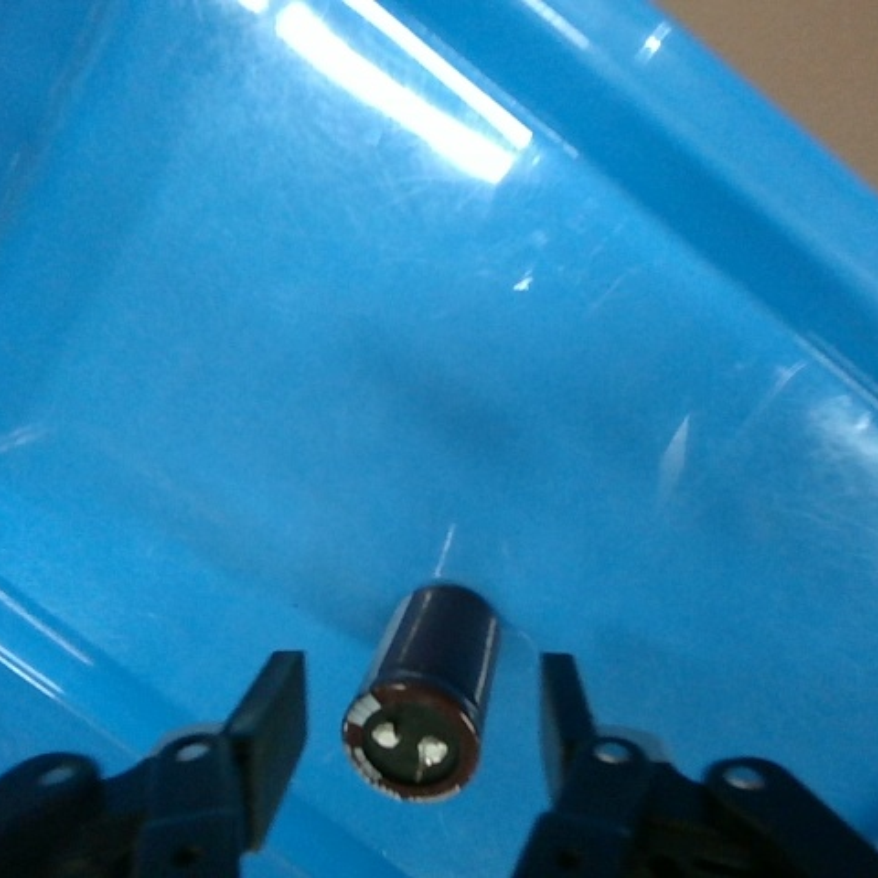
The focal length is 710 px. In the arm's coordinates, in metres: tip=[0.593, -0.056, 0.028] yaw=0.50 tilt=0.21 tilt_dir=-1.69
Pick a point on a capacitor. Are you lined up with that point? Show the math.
Capacitor: pixel (428, 690)
Going straight down, the gripper lands at: (420, 714)
Offset right in the image ≈ 0.004 m
Offset up in the image ≈ 0.014 m
Image right, in the arm's axes = (cos(yaw), sin(yaw)) = (cos(0.50), sin(0.50)) = (0.878, 0.479)
Image up, in the arm's axes = (-sin(yaw), cos(yaw)) = (-0.479, 0.878)
Move = offset right * image right + offset up * image up = 0.004 * (0.878, 0.479) + 0.014 * (-0.479, 0.878) = (-0.003, 0.014) m
New position = tip + move = (0.593, -0.056) + (-0.003, 0.014) = (0.590, -0.042) m
Length of the move = sqrt((-0.003)^2 + 0.014^2) = 0.014 m
Lined up (within 0.02 m)? 0.014 < 0.02, so yes
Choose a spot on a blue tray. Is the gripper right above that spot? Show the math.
Blue tray: pixel (423, 364)
Going straight down, the gripper lands at: (420, 714)
Offset right in the image ≈ -0.003 m
Offset up in the image ≈ 0.077 m
Image right, in the arm's axes = (cos(yaw), sin(yaw)) = (cos(0.50), sin(0.50)) = (0.878, 0.479)
Image up, in the arm's axes = (-sin(yaw), cos(yaw)) = (-0.479, 0.878)
Move = offset right * image right + offset up * image up = -0.003 * (0.878, 0.479) + 0.077 * (-0.479, 0.878) = (-0.040, 0.066) m
New position = tip + move = (0.593, -0.056) + (-0.040, 0.066) = (0.553, 0.010) m
Length of the move = sqrt((-0.040)^2 + 0.066^2) = 0.077 m
Lined up (within 0.02 m)? 0.077 >= 0.02, so no
